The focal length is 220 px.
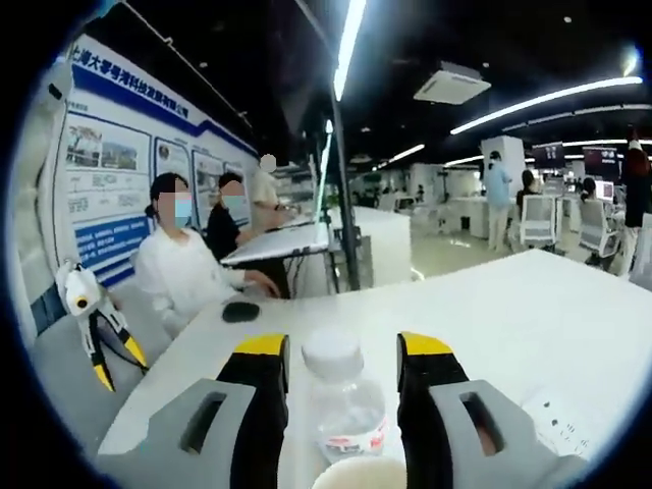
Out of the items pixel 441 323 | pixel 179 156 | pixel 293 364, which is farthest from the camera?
pixel 179 156

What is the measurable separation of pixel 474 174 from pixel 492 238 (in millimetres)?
1939

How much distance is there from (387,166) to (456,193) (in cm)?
176.3

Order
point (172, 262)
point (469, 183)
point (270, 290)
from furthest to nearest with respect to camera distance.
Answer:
point (469, 183), point (270, 290), point (172, 262)

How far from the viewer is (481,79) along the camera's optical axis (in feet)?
6.349

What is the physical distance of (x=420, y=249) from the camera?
3.551 meters

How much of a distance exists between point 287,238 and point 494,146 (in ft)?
16.863

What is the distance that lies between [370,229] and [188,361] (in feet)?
5.755

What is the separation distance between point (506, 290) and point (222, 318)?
0.716 m

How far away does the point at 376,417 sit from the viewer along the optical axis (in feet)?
0.622

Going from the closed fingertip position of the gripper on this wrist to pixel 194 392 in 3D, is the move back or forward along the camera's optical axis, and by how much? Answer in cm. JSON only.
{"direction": "back", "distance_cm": 8.3}

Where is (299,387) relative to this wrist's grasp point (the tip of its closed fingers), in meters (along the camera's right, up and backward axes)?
(-0.069, -0.163, -0.125)

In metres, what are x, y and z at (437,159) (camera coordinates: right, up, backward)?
(2.430, 1.919, -4.677)

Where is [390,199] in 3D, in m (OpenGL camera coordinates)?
(1.219, 0.897, -4.931)

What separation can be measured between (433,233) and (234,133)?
4774 mm

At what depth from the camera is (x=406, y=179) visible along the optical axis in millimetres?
4889

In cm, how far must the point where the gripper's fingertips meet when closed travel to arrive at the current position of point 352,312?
35.1

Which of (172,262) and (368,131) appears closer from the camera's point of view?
(172,262)

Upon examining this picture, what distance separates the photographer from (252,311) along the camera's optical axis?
1.516ft

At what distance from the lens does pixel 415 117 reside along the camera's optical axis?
3.876 meters

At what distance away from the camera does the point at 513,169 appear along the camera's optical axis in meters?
3.279

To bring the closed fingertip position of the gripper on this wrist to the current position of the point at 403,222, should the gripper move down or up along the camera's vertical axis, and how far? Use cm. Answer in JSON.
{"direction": "up", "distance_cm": 19.2}

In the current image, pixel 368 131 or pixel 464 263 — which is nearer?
pixel 464 263

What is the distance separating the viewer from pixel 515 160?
3202 millimetres

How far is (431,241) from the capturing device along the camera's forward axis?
12.786 feet

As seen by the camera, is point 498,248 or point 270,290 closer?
point 270,290

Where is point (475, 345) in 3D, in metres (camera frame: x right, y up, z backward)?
(0.226, -0.180, -0.271)
